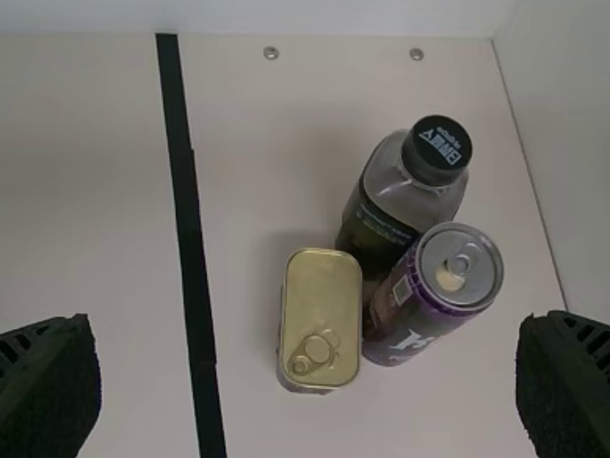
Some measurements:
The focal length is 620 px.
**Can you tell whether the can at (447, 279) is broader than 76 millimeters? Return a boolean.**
False

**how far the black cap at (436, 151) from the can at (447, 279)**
It's about 76 millimeters.

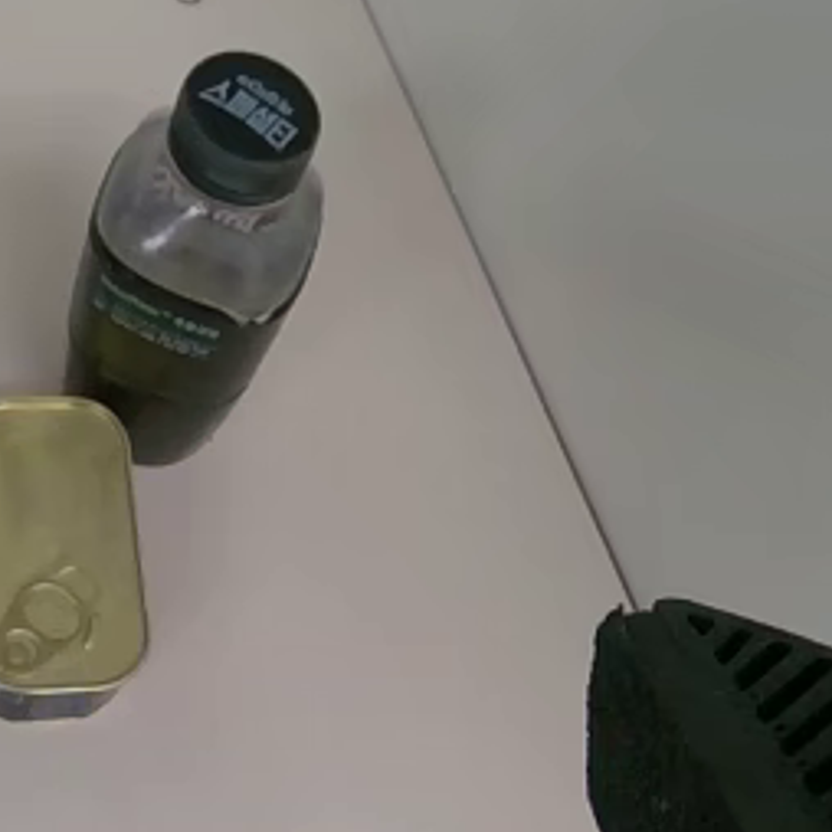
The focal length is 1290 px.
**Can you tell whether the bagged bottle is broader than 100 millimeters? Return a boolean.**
False

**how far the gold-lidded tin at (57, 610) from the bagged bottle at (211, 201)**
It's about 135 millimeters.

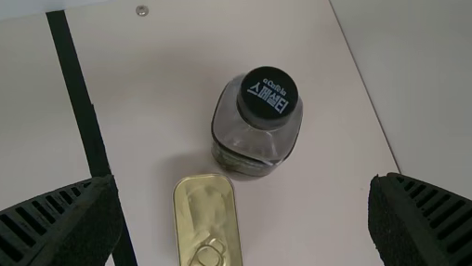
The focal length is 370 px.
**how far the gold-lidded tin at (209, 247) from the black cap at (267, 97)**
It's about 156 millimeters.

